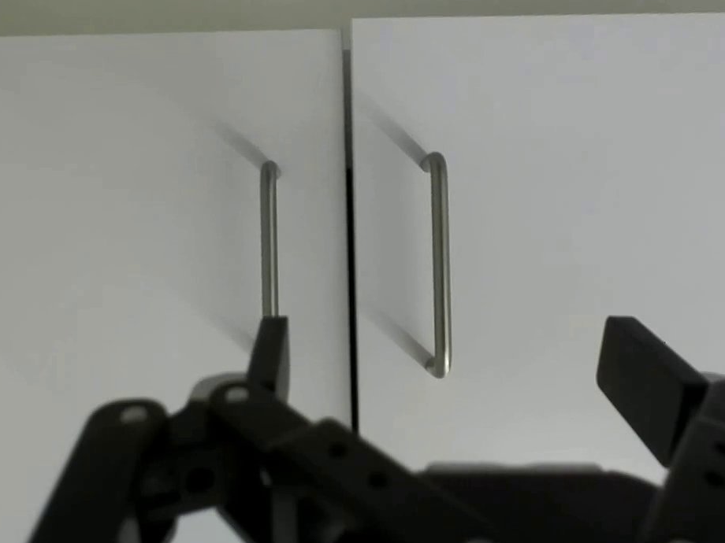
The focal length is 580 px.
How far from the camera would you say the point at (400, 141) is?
30.0 centimetres

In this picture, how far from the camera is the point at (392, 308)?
30.1 centimetres

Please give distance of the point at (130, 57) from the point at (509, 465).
29.0 centimetres

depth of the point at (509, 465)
30.3 centimetres

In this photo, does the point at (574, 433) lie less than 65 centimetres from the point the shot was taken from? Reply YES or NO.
YES

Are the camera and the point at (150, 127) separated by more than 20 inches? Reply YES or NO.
NO

